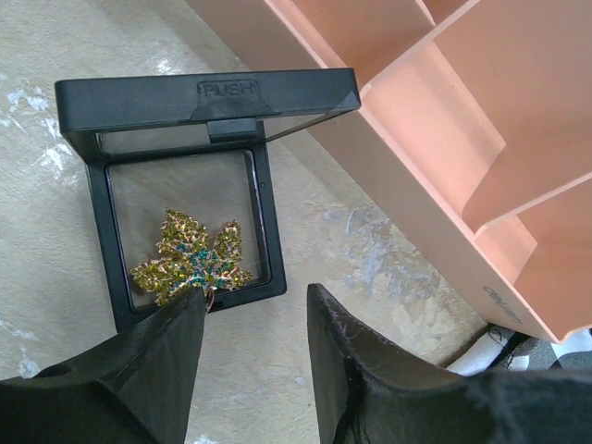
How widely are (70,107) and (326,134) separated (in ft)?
0.380

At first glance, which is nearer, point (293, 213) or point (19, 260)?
point (19, 260)

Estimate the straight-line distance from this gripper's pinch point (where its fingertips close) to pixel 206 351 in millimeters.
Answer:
42

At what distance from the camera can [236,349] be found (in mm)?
173

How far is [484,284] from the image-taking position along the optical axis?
19.5cm

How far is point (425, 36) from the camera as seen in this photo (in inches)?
5.23

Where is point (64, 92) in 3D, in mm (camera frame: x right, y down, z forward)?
(-44, -25, 73)

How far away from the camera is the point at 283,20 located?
0.130 m

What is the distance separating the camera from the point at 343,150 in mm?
176

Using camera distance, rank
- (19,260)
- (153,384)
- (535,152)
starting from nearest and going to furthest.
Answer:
(153,384), (19,260), (535,152)

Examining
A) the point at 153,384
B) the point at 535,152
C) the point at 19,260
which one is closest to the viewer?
the point at 153,384

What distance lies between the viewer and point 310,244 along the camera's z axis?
0.186 metres

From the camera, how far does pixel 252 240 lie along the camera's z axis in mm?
172

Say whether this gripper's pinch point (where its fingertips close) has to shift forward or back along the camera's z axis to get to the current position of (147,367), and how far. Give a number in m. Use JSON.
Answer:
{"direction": "back", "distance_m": 0.070}

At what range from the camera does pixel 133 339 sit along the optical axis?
8.9 centimetres

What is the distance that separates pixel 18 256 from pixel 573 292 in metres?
0.257

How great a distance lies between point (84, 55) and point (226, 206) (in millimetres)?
77

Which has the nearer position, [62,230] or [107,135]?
[107,135]

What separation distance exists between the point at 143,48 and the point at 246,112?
9.1cm

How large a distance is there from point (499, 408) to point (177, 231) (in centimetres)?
12.9

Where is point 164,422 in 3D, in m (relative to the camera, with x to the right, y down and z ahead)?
(-0.030, 0.046, 0.088)

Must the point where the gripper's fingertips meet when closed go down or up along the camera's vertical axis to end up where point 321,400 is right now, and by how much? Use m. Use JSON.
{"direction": "down", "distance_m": 0.021}

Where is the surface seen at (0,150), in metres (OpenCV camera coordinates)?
(-0.104, -0.025, 0.133)

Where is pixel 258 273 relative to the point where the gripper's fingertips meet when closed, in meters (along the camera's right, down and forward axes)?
(-0.002, -0.004, 0.026)

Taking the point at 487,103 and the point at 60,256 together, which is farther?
the point at 487,103

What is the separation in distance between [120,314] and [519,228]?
223mm

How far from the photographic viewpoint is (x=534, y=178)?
17.0 cm
